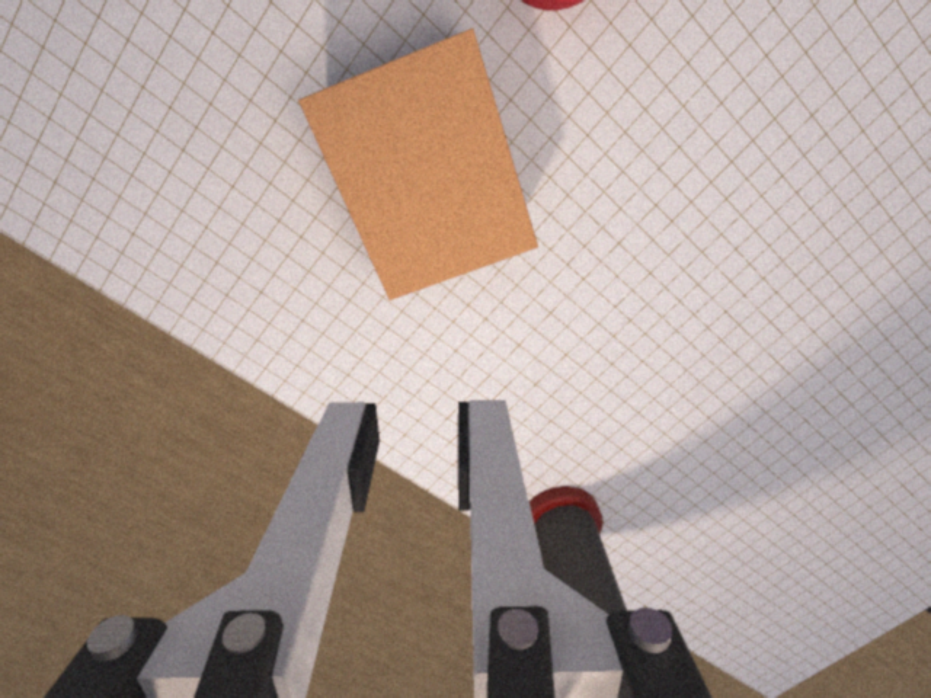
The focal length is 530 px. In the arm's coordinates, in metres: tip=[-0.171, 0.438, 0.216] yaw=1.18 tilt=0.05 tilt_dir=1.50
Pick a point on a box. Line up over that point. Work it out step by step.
Box: pixel (424, 165)
Spot straight below the gripper: (430, 192)
Offset right in the image ≈ -0.003 m
Offset up in the image ≈ 0.017 m
Image right, in the arm's axes = (cos(yaw), sin(yaw)) = (cos(1.18), sin(1.18)) = (0.381, 0.925)
Image up, in the arm's axes = (-sin(yaw), cos(yaw)) = (-0.925, 0.381)
Move = offset right * image right + offset up * image up = -0.003 * (0.381, 0.925) + 0.017 * (-0.925, 0.381) = (-0.017, 0.004) m
Goal = tip + move = (-0.171, 0.438) + (-0.017, 0.004) = (-0.188, 0.442) m
Distance to move = sqrt((-0.017)^2 + 0.004^2) = 0.017 m
Lined up before the move (within 0.02 m)? 0.017 < 0.02, so yes
